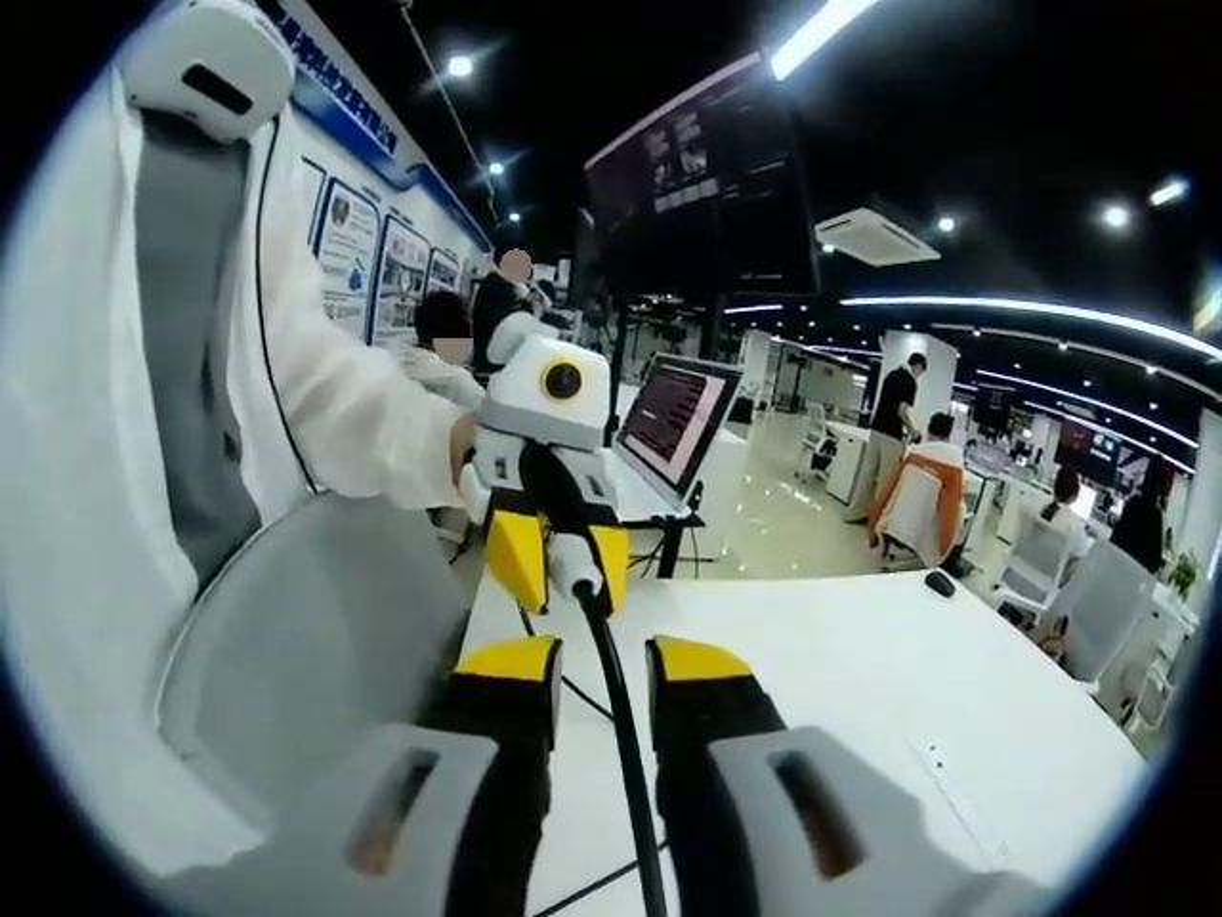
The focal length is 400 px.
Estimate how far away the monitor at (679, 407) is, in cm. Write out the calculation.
Real span ≈ 23.8 cm
Opposite edges: (646, 479), (702, 361)
Span in pixels = √((702 - 646)² + (479 - 361)²) = 131 px
Distance = focal length × real span / span in pixels = 400 × 23.8 / 131 = 72.7 cm
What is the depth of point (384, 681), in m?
0.311
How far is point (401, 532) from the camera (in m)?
0.430
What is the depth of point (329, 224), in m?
1.341
